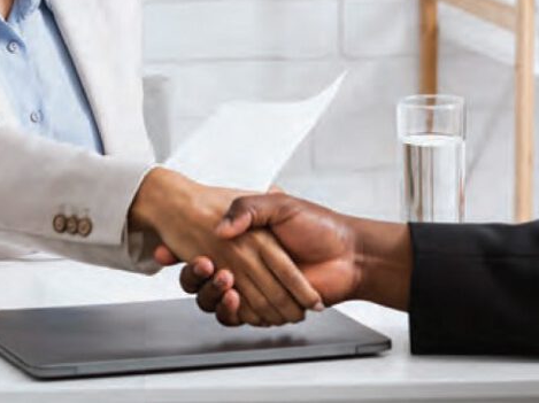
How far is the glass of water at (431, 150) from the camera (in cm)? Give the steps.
Edges: (431, 94), (431, 222)
Actual size ≈ 13.4 cm
Apparent size = 222 - 94 = 128 px
Focal length ≈ 3270 px
Distance = focal length × actual size / apparent size = 3270 × 13.4 / 128 = 342.3 cm
